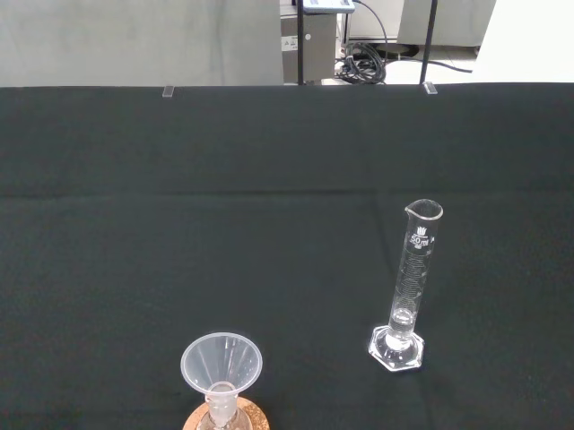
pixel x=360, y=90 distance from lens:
104 centimetres
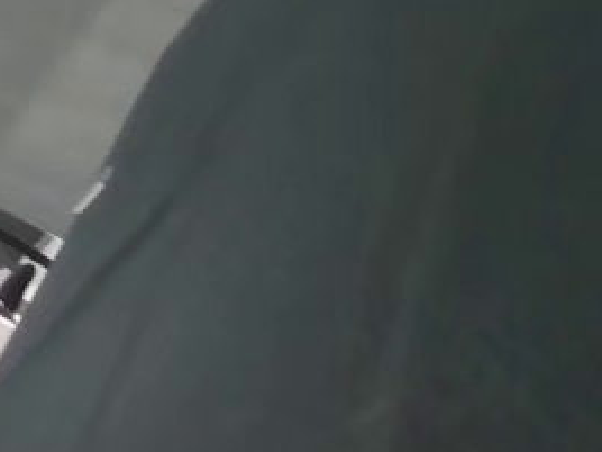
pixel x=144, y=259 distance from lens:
61 centimetres
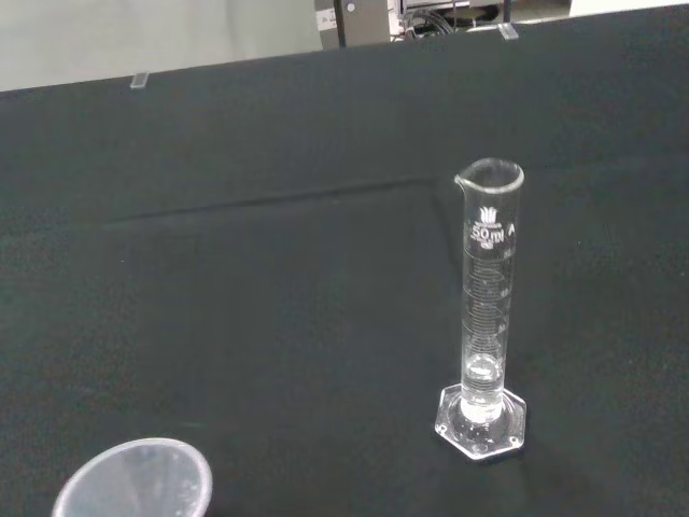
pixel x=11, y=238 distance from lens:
65 centimetres
